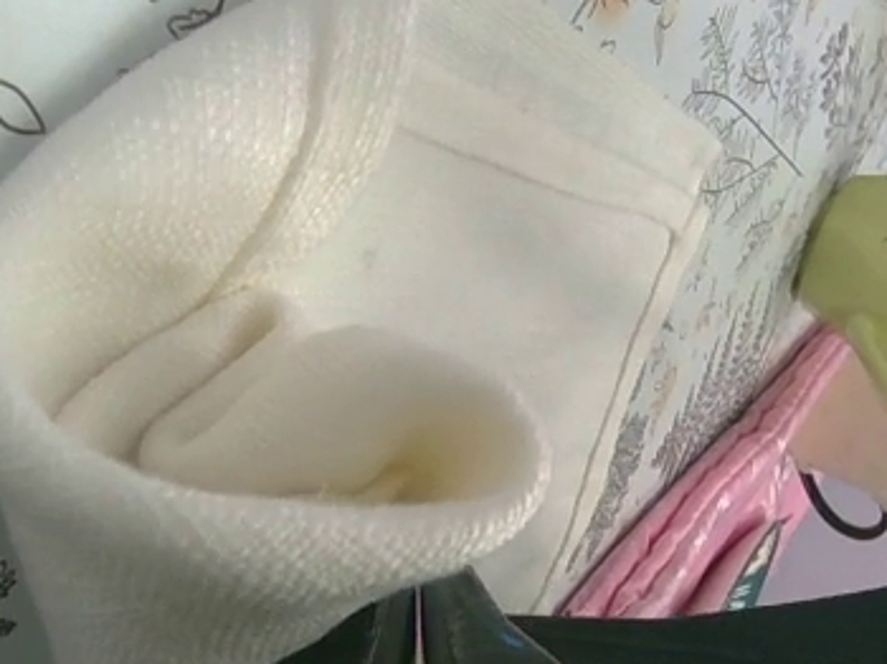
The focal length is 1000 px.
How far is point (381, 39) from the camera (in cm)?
11.4
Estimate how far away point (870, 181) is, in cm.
42.0
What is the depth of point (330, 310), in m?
0.135
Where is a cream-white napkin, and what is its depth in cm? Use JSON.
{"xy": [295, 333], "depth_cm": 12.4}
